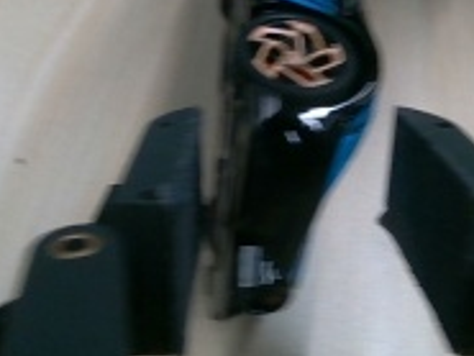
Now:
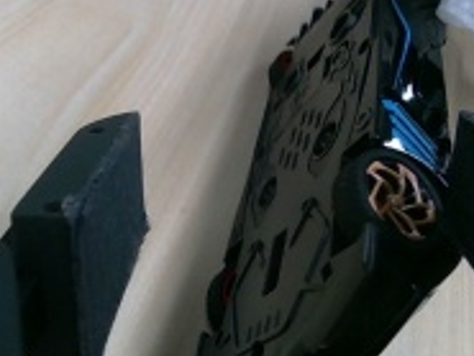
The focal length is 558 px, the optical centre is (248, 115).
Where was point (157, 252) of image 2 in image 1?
hidden
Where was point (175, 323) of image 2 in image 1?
hidden
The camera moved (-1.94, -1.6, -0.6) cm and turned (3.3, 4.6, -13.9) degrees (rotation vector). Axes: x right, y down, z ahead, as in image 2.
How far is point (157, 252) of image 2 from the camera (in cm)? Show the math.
Same point in image 1: hidden, so can't triangulate
Estimated depth ≈ 15.0 cm
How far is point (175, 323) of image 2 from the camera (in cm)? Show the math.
Same point in image 1: hidden, so can't triangulate
Estimated depth ≈ 14.0 cm
